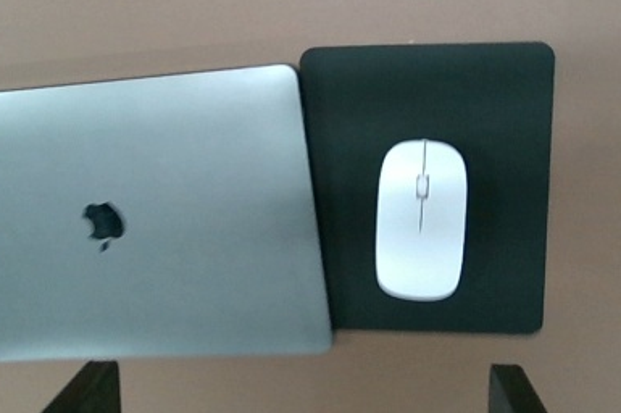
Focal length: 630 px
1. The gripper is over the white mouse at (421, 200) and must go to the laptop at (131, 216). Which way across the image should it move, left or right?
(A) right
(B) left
(B) left
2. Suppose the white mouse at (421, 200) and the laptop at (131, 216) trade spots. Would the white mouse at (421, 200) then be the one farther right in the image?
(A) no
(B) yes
(A) no
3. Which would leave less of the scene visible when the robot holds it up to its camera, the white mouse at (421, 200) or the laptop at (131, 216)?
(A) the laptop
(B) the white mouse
(A) the laptop
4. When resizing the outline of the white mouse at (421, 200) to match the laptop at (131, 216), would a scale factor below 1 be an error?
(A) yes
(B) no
(A) yes
